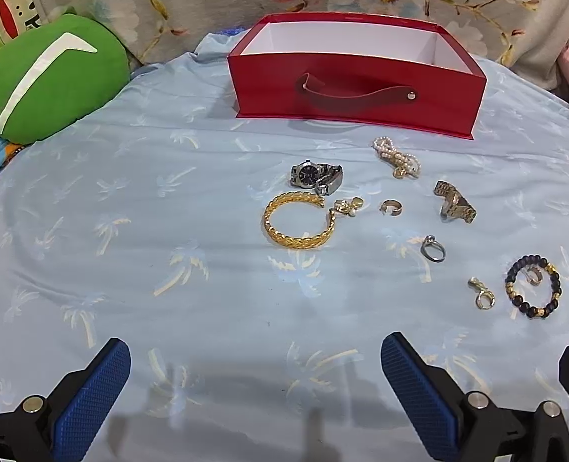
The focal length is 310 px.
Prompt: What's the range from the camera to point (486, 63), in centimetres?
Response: It's about 50.5 cm away.

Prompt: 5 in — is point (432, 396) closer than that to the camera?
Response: Yes.

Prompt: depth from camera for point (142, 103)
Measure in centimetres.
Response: 47.1 cm or so.

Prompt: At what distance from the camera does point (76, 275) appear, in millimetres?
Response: Somewhere near 219 mm.

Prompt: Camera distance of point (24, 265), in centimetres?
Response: Point (24, 265) sits about 23.1 cm away.

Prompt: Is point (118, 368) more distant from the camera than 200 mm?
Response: No.

